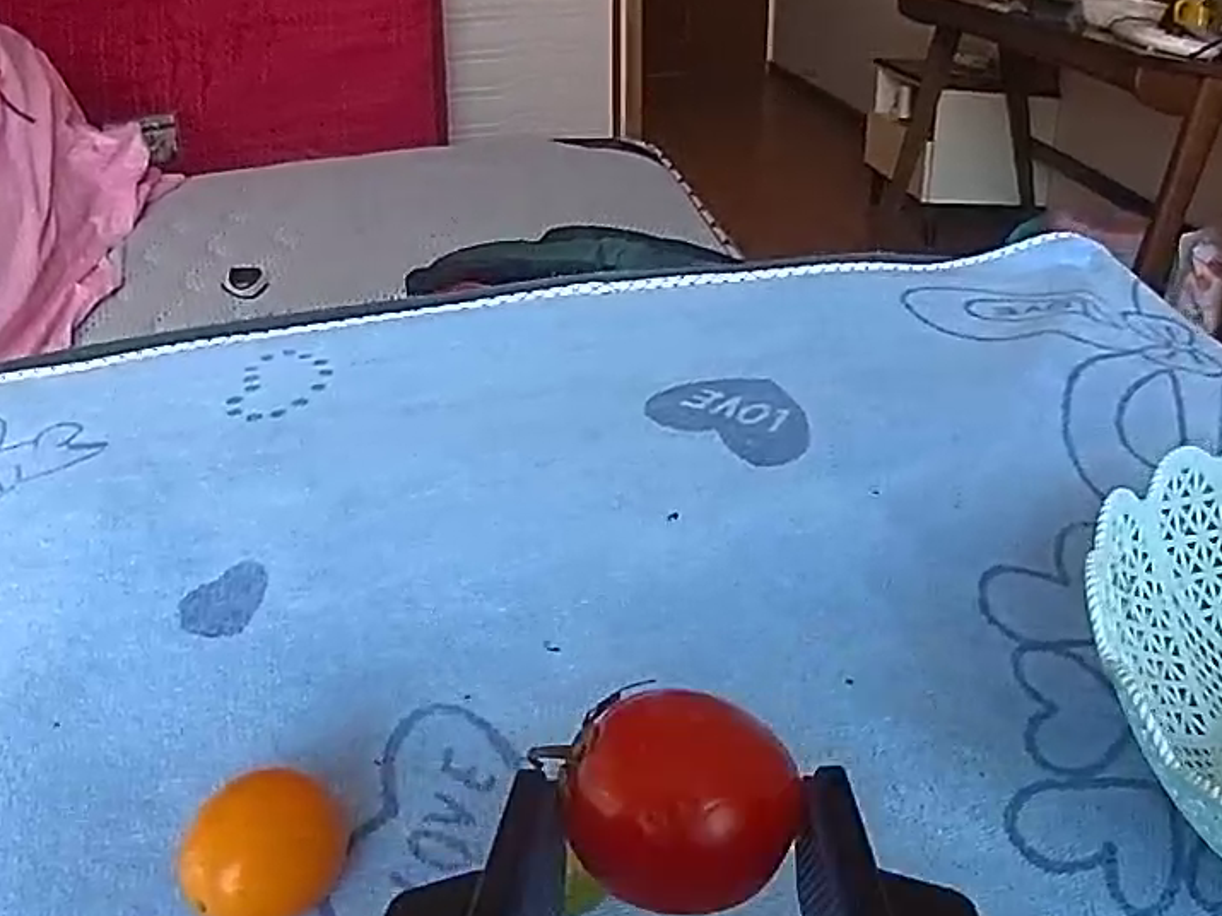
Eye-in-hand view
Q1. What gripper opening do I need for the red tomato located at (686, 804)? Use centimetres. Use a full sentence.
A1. The width across the red tomato located at (686, 804) works out to 2.7 cm.

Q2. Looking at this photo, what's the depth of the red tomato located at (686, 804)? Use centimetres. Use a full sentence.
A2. The estimated depth of the red tomato located at (686, 804) from the camera is 11.1 cm.

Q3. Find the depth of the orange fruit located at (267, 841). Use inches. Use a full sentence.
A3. Measured from the camera, the orange fruit located at (267, 841) is 8.7 in away.

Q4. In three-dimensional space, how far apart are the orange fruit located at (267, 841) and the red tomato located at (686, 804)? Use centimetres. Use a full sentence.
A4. Going straight from the orange fruit located at (267, 841) to the red tomato located at (686, 804) covers 15.2 cm.

